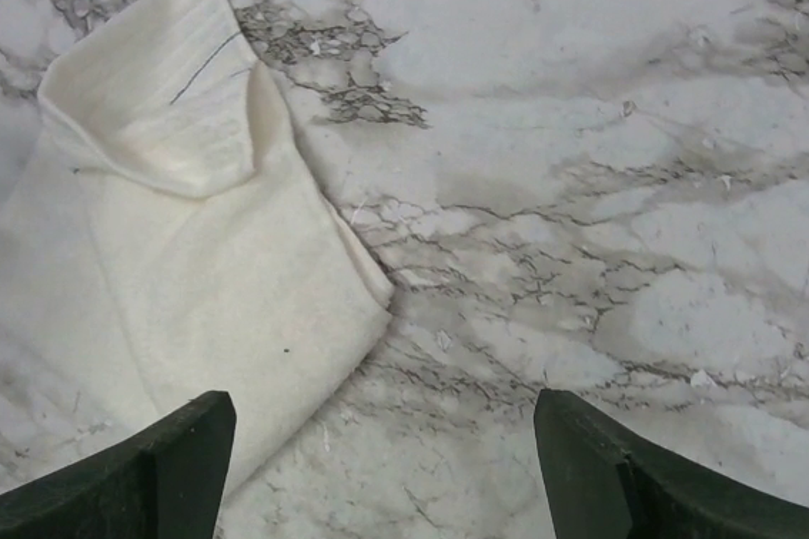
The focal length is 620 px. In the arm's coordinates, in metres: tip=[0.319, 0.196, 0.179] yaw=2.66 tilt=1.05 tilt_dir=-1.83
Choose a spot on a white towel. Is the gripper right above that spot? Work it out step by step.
White towel: pixel (171, 267)
Where the gripper would land: (519, 402)
Offset right in the picture: about -0.214 m
Offset up in the picture: about 0.086 m
Picture right, in the arm's axes = (cos(yaw), sin(yaw)) = (cos(2.66), sin(2.66)) = (-0.886, 0.463)
Picture up, in the arm's axes = (-sin(yaw), cos(yaw)) = (-0.463, -0.886)
Move = offset right * picture right + offset up * picture up = -0.214 * (-0.886, 0.463) + 0.086 * (-0.463, -0.886) = (0.150, -0.175) m
New position = tip + move = (0.319, 0.196) + (0.150, -0.175) = (0.469, 0.021) m
Distance to move = sqrt(0.150^2 + (-0.175)^2) = 0.230 m
Lined up (within 0.02 m)? 0.230 >= 0.02, so no
